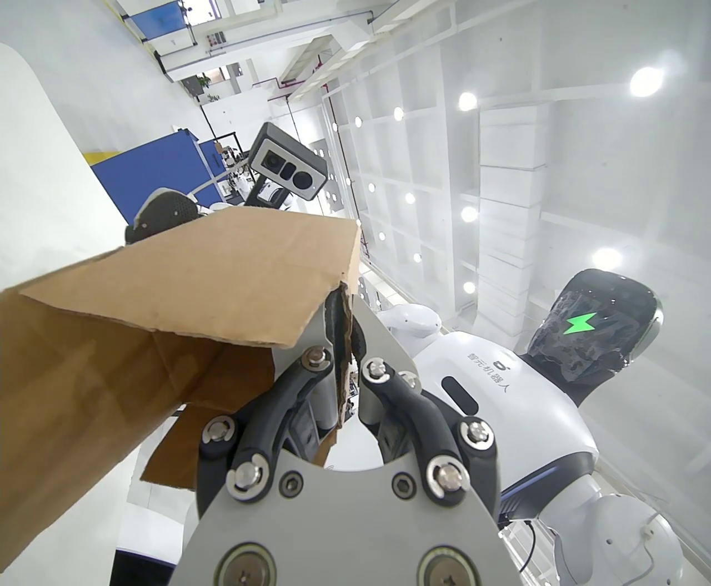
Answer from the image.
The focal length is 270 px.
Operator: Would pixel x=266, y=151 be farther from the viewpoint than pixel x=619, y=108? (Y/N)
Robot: N
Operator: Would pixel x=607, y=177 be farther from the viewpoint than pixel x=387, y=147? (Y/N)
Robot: N
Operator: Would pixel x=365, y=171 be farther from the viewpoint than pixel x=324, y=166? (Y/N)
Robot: Y
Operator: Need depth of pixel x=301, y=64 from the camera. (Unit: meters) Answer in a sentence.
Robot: It's about 6.34 metres away.
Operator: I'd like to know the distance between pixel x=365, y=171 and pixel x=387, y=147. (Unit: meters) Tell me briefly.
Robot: Around 1.14 metres, point to point.
